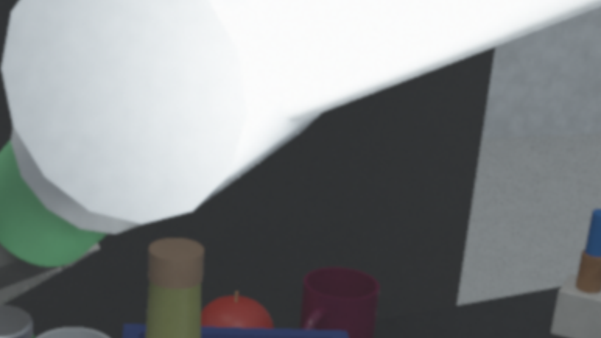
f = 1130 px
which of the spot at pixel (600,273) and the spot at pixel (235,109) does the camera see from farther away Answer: the spot at pixel (600,273)
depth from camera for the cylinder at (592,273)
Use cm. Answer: ~119 centimetres
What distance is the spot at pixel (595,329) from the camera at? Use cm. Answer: ~119 centimetres
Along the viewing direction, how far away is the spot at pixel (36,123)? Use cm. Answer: ~36 centimetres
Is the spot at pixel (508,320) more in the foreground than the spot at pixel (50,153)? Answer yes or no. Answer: no
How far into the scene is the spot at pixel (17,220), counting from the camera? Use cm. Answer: ~43 centimetres
